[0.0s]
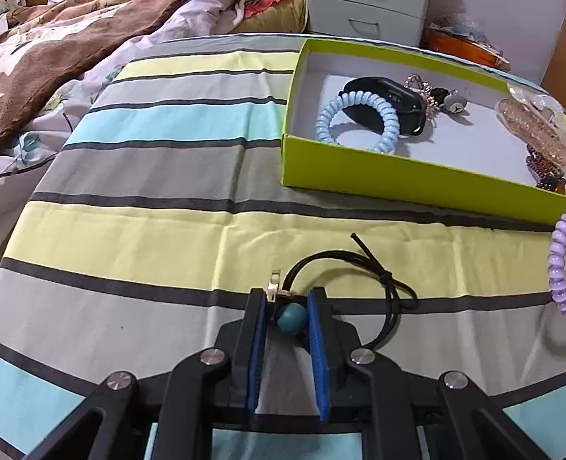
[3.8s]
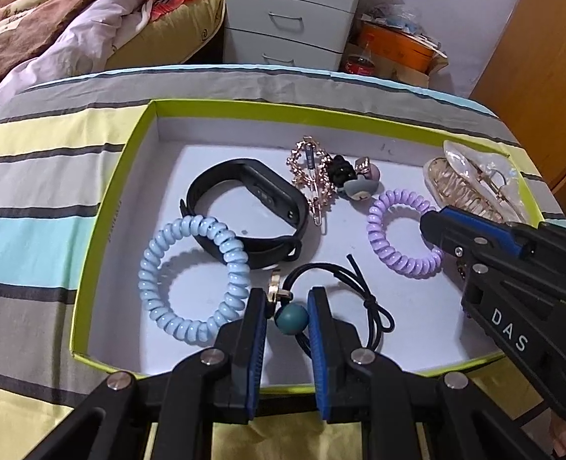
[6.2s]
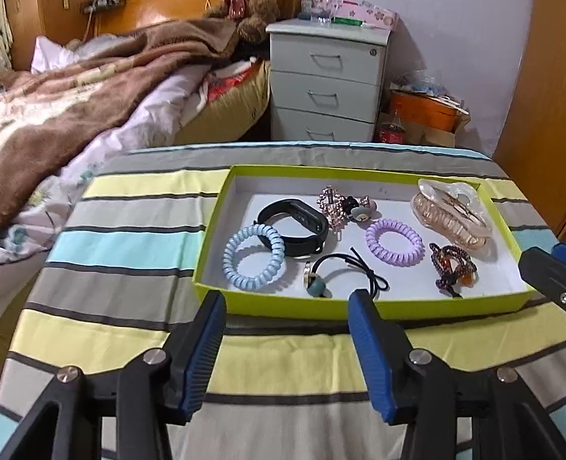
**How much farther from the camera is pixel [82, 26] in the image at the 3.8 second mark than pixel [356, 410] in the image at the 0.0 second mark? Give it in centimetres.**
30.7

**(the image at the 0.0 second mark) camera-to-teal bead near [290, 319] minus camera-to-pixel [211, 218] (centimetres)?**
-3.8

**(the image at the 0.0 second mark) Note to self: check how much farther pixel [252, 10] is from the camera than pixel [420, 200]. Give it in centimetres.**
55.2

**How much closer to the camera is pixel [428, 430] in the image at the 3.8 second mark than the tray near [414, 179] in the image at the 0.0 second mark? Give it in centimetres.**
8.3

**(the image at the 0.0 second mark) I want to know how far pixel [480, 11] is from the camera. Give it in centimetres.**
85.8

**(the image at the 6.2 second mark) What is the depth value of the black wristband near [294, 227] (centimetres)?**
28.5

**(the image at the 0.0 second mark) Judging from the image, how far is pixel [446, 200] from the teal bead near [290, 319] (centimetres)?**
11.0

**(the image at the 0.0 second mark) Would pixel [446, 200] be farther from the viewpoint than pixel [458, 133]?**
no

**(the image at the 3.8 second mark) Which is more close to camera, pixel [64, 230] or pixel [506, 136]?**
pixel [64, 230]

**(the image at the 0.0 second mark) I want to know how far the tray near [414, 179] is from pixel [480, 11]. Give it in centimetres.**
138.7

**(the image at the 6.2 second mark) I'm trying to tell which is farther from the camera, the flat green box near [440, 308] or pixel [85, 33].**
pixel [85, 33]

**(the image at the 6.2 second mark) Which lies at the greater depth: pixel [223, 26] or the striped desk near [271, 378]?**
pixel [223, 26]

